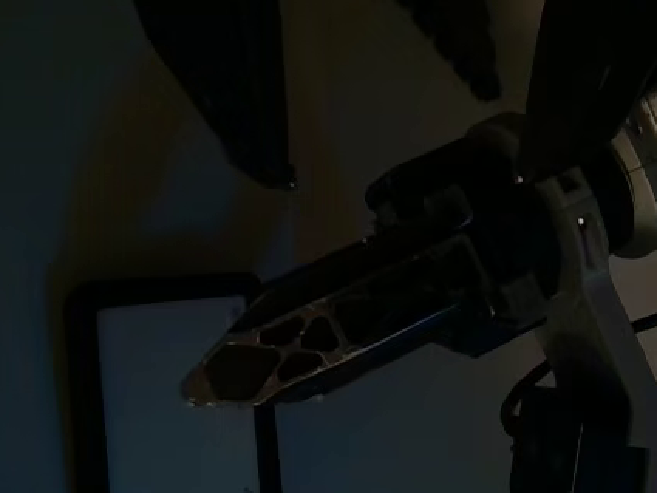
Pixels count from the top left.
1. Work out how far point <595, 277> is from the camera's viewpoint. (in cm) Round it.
18 centimetres
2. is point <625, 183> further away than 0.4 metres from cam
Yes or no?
No
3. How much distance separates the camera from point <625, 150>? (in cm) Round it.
19 centimetres
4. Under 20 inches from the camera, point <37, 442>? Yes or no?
Yes
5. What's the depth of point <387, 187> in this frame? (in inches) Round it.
8 inches
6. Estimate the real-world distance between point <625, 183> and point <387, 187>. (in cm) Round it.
8 centimetres
